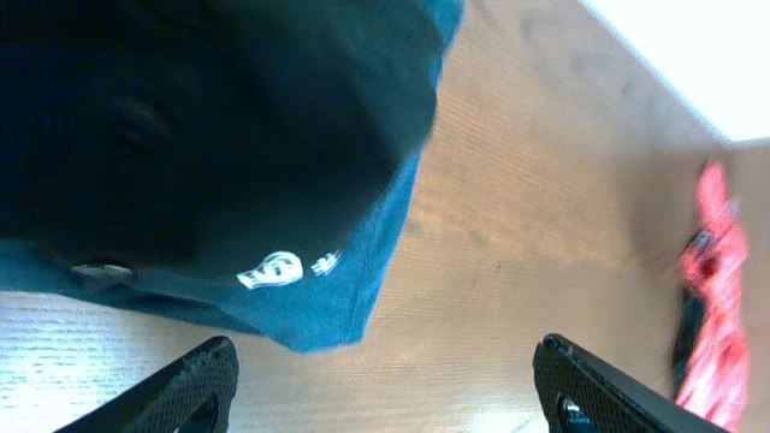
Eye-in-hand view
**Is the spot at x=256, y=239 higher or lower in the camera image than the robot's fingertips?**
Higher.

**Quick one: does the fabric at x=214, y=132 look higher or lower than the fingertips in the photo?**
Higher.

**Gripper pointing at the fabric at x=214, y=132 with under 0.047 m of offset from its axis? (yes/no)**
No.

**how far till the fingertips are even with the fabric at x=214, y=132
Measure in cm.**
7.0 cm.

